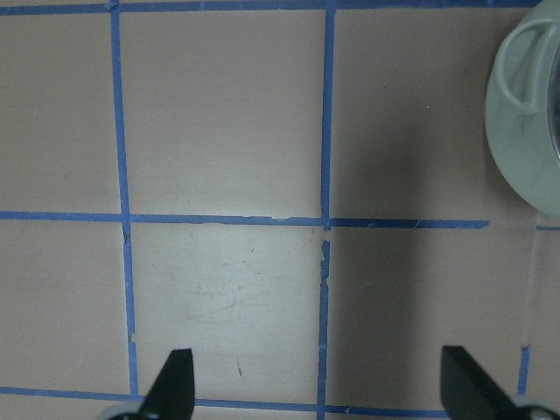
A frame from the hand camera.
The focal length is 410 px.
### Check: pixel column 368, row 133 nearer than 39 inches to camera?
Yes

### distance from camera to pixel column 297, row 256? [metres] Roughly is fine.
0.47 metres

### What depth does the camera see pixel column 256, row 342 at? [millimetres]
489 millimetres

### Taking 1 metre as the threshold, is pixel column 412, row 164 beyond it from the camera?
No

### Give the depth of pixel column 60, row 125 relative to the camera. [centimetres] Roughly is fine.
46 centimetres

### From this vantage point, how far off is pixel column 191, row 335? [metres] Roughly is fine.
0.49 metres

